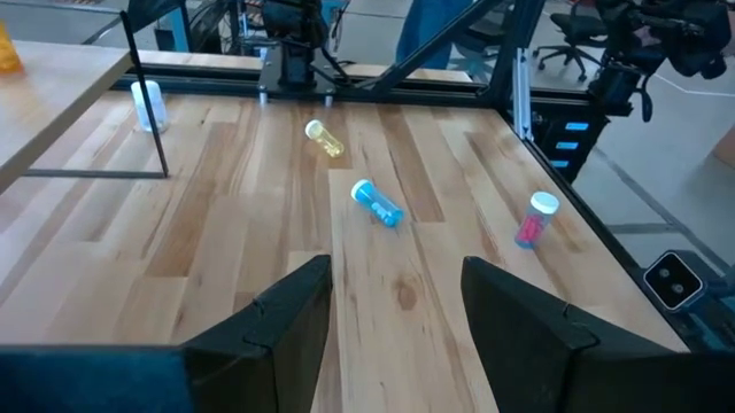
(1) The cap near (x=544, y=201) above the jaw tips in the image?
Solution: Yes.
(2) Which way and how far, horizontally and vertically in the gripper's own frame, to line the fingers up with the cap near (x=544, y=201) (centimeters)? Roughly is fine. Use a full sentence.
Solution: To center the cap near (x=544, y=201) on the tool axis, the gripper moves 17 cm to the right and 7 cm down.
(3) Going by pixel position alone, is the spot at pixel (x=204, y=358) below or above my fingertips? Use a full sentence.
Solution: The spot at pixel (x=204, y=358) appears below the fingertips in the frame.
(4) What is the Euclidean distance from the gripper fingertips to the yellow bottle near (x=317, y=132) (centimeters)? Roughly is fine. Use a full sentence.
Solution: From the fingertips, the distance to the yellow bottle near (x=317, y=132) comes to 44 cm.
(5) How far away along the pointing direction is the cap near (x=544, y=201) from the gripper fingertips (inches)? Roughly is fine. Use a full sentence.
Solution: Depth-wise, along the approach, the cap near (x=544, y=201) lies in front of the fingers by 10 in.
